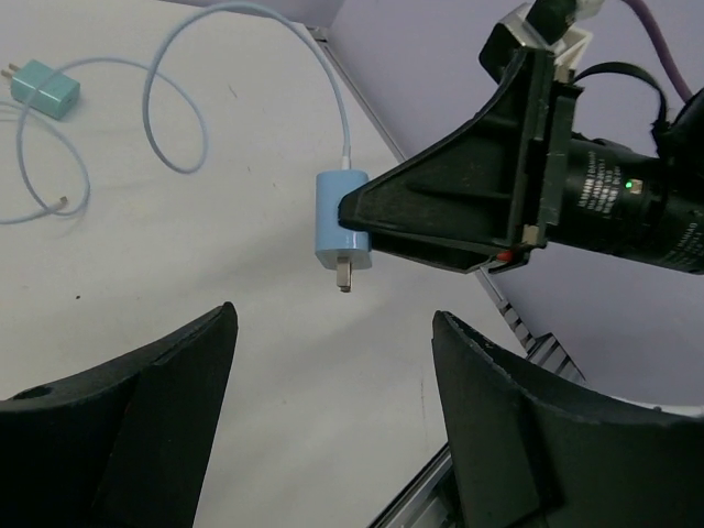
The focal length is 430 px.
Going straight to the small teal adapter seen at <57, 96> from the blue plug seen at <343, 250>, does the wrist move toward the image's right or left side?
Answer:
left
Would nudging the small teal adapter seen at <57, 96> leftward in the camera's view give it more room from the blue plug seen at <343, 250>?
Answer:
yes
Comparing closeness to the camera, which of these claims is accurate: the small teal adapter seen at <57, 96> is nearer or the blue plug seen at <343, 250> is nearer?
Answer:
the blue plug is nearer
